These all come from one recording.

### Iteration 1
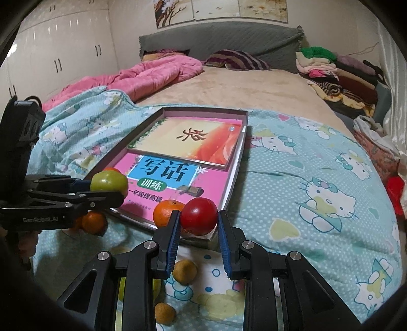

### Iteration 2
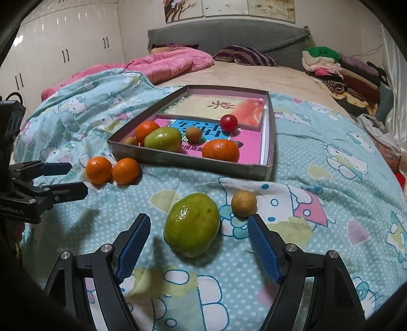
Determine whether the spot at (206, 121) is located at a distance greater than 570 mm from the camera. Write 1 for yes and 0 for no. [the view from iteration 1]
0
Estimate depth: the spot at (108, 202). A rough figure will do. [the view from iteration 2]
162 mm
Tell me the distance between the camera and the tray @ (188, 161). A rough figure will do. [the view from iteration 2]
162 mm
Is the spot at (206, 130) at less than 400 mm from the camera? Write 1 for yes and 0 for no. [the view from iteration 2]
1
